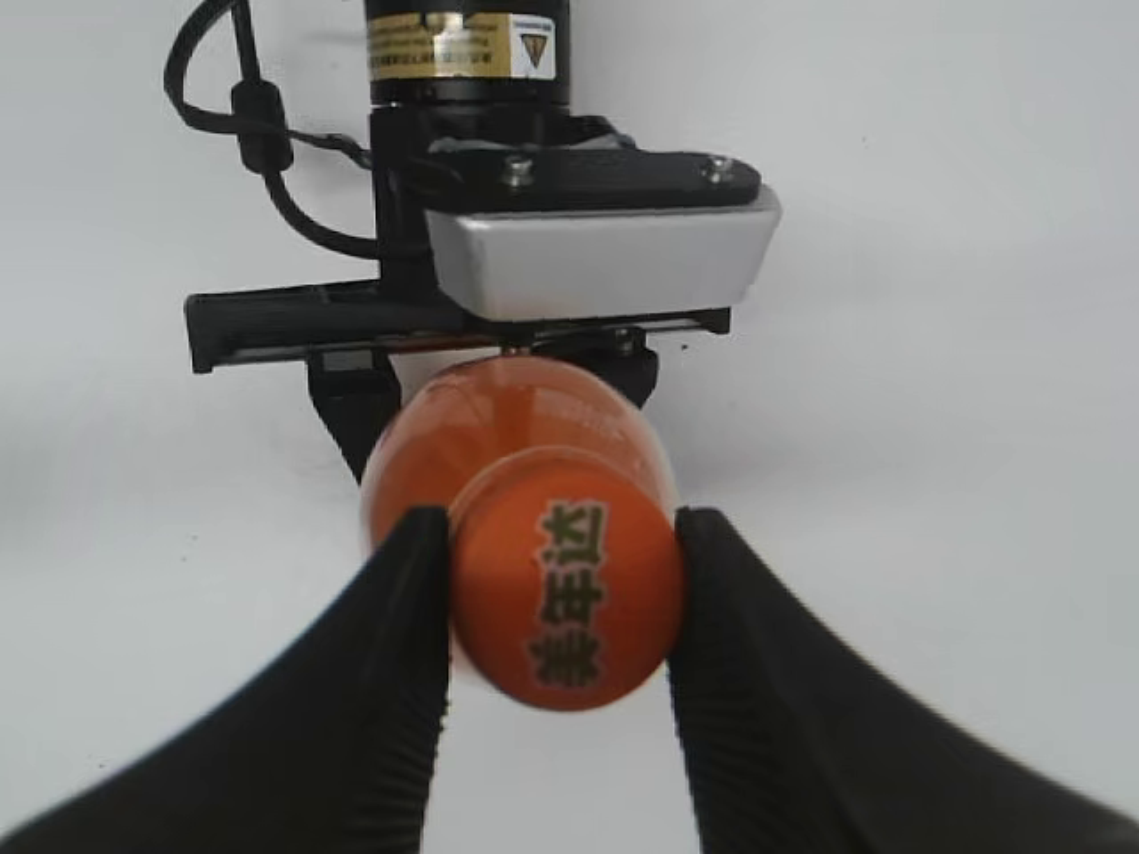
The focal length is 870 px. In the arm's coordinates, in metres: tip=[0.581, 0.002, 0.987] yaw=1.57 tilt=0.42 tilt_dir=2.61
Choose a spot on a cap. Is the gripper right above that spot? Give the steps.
Cap: at (566, 602)
Where the gripper would land: (566, 582)
Offset right in the image ≈ -0.004 m
Offset up in the image ≈ 0.003 m
Image right, in the arm's axes = (cos(yaw), sin(yaw)) = (cos(1.57), sin(1.57)) = (0.001, 1.000)
Image up, in the arm's axes = (-sin(yaw), cos(yaw)) = (-1.000, 0.001)
Move = offset right · image right + offset up · image up = -0.004 · (0.001, 1.000) + 0.003 · (-1.000, 0.001) = (-0.003, -0.004) m
Target = tip + move = (0.581, 0.002) + (-0.003, -0.004) = (0.578, -0.002) m
Distance to move = √((-0.003)² + (-0.004)²) = 0.005 m
Lined up (within 0.02 m)? 0.005 < 0.02, so yes
